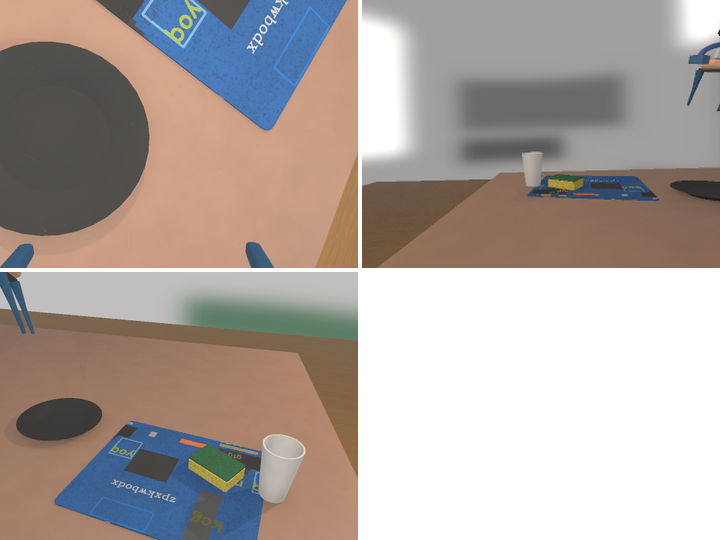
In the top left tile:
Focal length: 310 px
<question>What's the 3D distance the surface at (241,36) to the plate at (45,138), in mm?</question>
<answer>Looks like 270 millimetres.</answer>
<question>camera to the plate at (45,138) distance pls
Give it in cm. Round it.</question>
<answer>Somewhere near 32 centimetres.</answer>
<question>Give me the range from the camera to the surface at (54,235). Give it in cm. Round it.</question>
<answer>Looks like 34 centimetres.</answer>
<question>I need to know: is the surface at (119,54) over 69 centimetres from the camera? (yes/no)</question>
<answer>no</answer>
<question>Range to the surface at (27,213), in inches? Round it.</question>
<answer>It's 12 inches away.</answer>
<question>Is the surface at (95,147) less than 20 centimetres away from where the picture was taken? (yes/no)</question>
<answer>no</answer>
